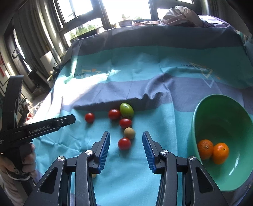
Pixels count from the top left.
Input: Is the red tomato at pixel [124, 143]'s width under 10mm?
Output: No
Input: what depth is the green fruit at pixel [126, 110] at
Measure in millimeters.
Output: 245mm
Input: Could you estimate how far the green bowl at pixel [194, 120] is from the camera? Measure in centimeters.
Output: 12.8cm
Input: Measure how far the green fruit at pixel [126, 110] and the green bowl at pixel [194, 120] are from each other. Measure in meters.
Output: 0.161m
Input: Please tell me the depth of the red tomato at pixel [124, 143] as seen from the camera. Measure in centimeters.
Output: 19.5cm
